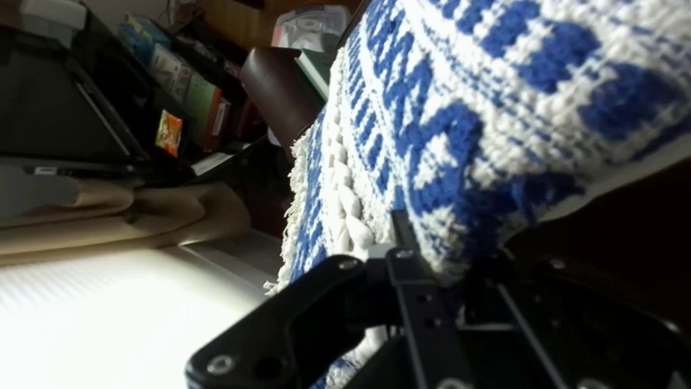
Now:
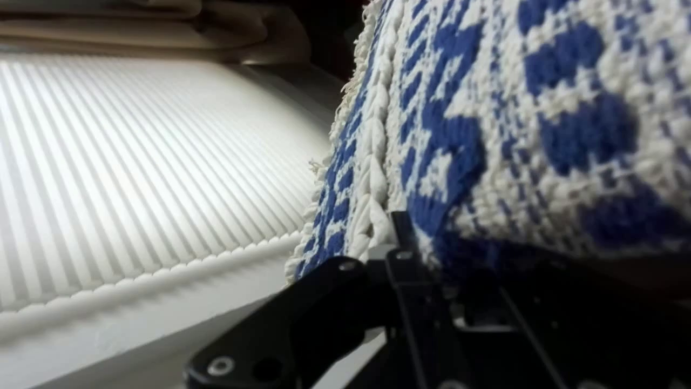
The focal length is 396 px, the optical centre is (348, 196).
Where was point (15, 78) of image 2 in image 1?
out of view
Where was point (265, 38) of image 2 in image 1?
[203, 216]
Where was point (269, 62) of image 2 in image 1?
[208, 238]
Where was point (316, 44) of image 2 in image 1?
[254, 212]
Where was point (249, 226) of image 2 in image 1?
out of view
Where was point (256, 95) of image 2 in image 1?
[195, 278]
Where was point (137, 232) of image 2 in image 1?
out of view
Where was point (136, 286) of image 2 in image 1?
out of view
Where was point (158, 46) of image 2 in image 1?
[84, 244]
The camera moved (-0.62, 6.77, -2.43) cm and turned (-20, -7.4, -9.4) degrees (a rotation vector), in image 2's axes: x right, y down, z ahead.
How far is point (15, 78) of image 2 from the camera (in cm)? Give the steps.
In image 1: out of view, so can't triangulate
Depth ≈ 79.4 cm
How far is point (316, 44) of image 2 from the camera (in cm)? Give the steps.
In image 1: (254, 212)
Lens distortion: small
Corrected for the turn = (254, 212) rotated by (20, 7.4, 9.4) degrees = (314, 59)
Shift in y = 59 - 44 = 15 px
Pixels from centre = 59 - 196 = -137 px
Depth = (focal length * move down - pixels from centre * move ahead) / shift = (396 * 6.77 - (-137) * (-2.43)) / 15 = (2680.92 - 332.91) / 15 = 2348.01 / 15 = 156.5 cm
